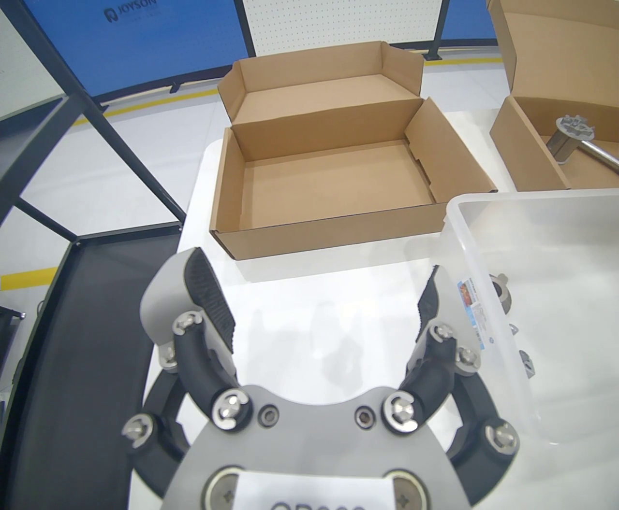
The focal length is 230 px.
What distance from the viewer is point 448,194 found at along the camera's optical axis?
30.6 centimetres

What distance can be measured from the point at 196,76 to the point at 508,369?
7.559 feet

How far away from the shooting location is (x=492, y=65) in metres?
1.457

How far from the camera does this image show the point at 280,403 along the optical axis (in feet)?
0.201

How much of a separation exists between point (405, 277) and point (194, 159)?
1346 mm

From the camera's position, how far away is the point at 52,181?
134.1 cm

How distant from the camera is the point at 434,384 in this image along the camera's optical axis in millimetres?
67

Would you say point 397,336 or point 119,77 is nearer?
point 397,336

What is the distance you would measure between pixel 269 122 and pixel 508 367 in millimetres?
394

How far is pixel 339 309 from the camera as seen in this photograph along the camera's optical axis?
10.61 inches

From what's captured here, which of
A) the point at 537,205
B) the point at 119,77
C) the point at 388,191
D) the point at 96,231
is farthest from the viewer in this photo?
the point at 119,77

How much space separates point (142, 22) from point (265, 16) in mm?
1164

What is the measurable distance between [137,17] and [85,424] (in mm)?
2250

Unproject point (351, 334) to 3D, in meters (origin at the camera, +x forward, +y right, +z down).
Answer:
(0.254, 0.054, 0.085)

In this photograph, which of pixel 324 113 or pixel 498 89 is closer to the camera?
pixel 324 113

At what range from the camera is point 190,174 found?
1203mm

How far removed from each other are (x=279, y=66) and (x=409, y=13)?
996 mm

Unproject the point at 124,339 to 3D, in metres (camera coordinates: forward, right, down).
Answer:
(0.461, -0.371, 0.170)

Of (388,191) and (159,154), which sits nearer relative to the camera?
(388,191)

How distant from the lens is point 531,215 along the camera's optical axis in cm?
21.6

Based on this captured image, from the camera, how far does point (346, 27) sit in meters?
0.982

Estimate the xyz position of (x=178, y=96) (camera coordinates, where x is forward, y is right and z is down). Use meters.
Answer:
(1.681, -0.942, -1.216)

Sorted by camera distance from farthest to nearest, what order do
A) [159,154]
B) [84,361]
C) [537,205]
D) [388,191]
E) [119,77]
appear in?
1. [119,77]
2. [159,154]
3. [84,361]
4. [388,191]
5. [537,205]
